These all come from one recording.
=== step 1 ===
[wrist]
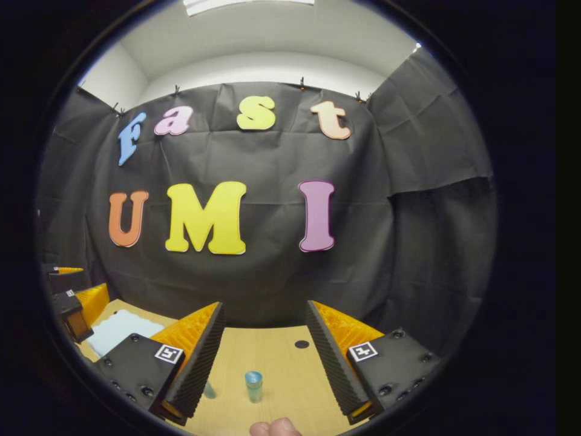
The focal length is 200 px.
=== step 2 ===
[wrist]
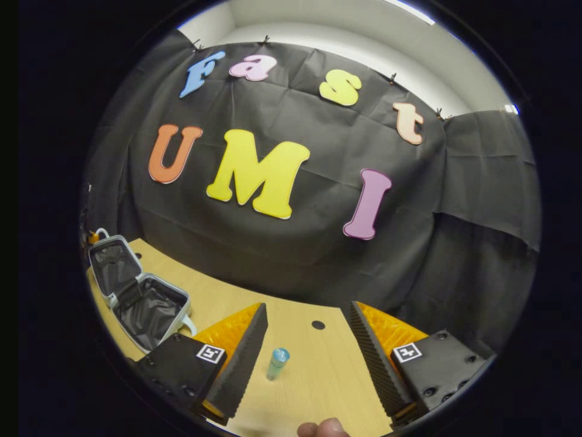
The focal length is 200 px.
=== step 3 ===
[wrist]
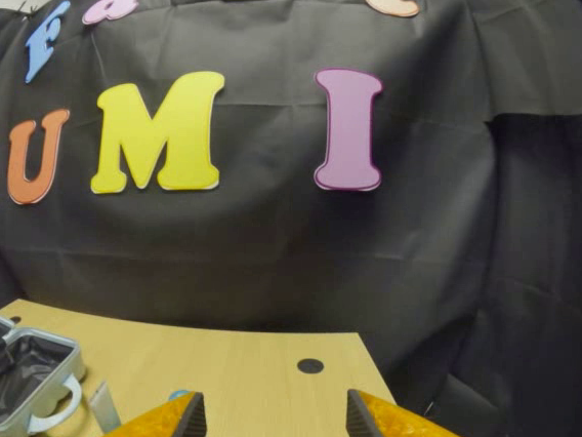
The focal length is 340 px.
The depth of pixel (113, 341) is 63.4 cm.
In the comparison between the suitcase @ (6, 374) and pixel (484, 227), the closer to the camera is the suitcase @ (6, 374).
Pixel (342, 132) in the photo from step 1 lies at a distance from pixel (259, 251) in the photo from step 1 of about 78.1 cm.
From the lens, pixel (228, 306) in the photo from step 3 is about 75.8 cm away.
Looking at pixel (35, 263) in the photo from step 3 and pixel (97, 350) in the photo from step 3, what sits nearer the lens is pixel (97, 350) in the photo from step 3.
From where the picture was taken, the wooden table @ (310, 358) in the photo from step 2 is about 44.9 cm away.
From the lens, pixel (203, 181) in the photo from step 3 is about 74.1 cm away.
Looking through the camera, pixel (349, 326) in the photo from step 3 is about 77.9 cm away.
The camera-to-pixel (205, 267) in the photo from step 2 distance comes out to 81.4 cm.
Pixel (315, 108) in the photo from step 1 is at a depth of 91.9 cm.
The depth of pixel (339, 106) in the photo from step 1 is 95.9 cm.
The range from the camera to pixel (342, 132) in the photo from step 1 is 92.5 cm.
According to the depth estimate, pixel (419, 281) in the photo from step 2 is 79.6 cm from the camera.
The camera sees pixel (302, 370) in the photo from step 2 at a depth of 38.4 cm.
